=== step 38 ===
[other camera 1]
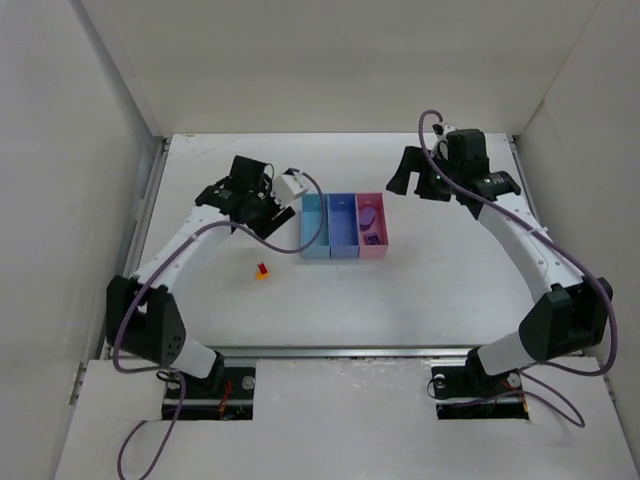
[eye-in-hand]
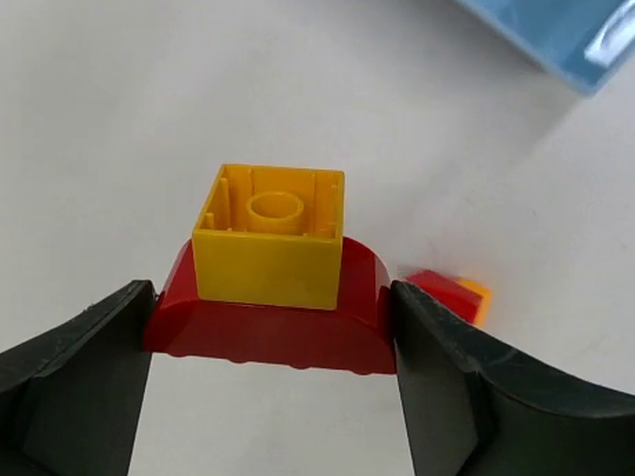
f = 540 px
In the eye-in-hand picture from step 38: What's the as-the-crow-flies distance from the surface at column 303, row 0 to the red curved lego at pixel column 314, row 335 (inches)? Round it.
roughly 7 inches
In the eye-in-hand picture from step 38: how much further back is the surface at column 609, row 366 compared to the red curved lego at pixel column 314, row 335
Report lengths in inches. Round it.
roughly 6 inches
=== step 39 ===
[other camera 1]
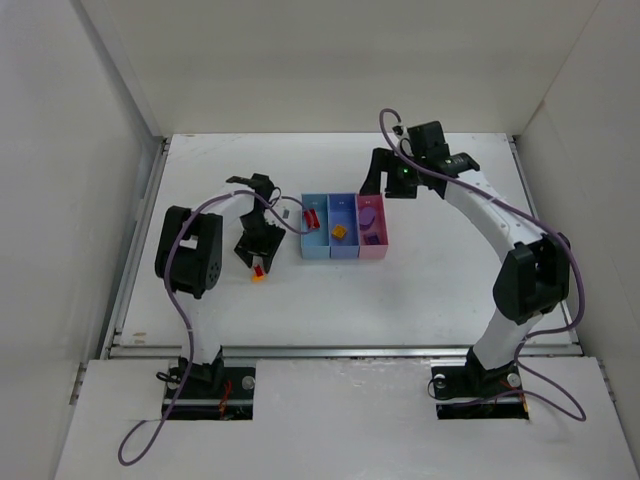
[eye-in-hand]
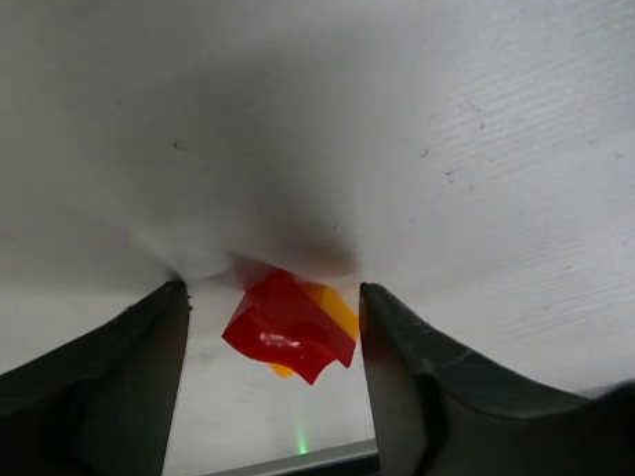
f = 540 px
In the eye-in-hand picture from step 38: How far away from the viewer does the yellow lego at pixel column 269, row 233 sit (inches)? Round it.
roughly 5 inches
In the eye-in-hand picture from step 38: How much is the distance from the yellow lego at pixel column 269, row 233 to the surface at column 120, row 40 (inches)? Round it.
roughly 9 inches
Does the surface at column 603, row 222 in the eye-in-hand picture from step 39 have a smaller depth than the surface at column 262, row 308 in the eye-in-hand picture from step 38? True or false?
false
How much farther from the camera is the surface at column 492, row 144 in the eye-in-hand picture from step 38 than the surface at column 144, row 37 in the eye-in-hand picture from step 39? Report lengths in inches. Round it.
7 inches
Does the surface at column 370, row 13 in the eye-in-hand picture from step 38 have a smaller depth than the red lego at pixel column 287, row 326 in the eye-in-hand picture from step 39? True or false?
false
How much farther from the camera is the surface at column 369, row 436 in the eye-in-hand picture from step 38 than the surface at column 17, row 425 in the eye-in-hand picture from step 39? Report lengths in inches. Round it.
11 inches
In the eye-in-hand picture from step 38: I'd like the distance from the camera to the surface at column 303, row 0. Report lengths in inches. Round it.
roughly 10 inches
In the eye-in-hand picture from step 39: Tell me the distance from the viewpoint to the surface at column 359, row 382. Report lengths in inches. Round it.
roughly 9 inches
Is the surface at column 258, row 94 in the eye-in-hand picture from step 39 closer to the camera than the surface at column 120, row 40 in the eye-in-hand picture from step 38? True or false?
true
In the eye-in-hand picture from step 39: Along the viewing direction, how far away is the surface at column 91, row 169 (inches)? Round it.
roughly 4 inches
